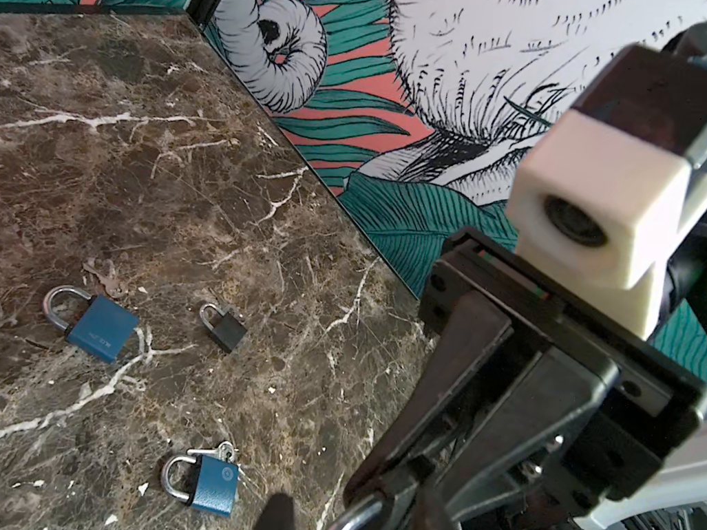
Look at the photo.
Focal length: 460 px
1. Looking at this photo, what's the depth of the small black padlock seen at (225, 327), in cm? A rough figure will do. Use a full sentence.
In camera coordinates, the small black padlock seen at (225, 327) has a depth of 47 cm.
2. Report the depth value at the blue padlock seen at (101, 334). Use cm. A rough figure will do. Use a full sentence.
The camera sees the blue padlock seen at (101, 334) at a depth of 38 cm.
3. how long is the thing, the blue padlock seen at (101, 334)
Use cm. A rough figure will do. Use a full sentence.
From one end to the other, the blue padlock seen at (101, 334) is roughly 7 cm.
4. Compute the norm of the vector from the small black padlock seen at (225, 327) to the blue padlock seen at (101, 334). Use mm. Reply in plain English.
Straight-line distance, the small black padlock seen at (225, 327) to the blue padlock seen at (101, 334): 118 mm.
